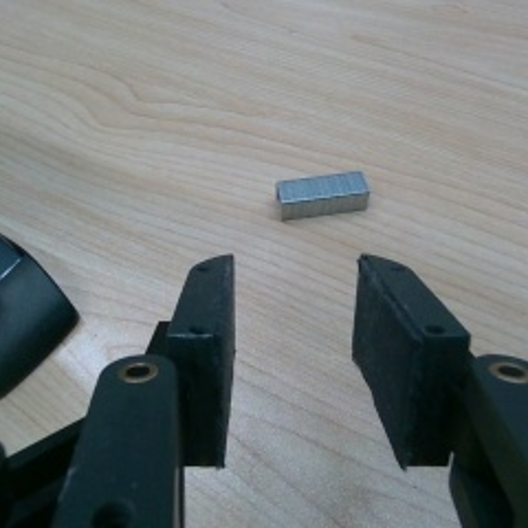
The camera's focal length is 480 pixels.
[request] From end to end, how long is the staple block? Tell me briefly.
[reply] 3.5 cm end to end.
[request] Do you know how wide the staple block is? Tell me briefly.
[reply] roughly 1.5 cm
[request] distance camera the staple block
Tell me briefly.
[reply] 18.3 cm.
